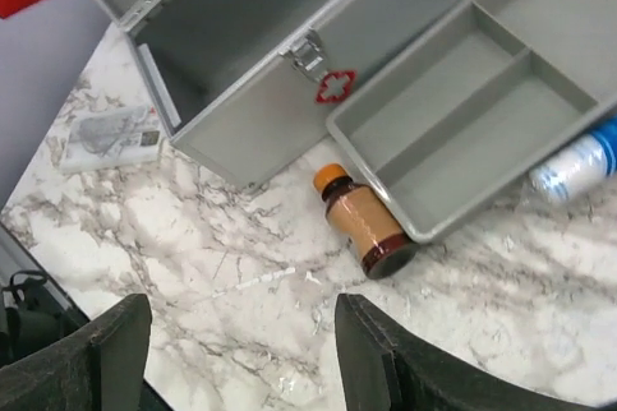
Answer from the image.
Q: What's the biggest dimension of the brown medicine bottle?
A) 0.10 m
B) 0.21 m
A: A
Q: How wide does the brown medicine bottle measure?
A) 0.02 m
B) 0.04 m
A: B
Q: Distance from the brown medicine bottle at pixel (358, 213) to the grey divided tray at pixel (565, 35)?
A) 0.13 m
B) 0.21 m
A: B
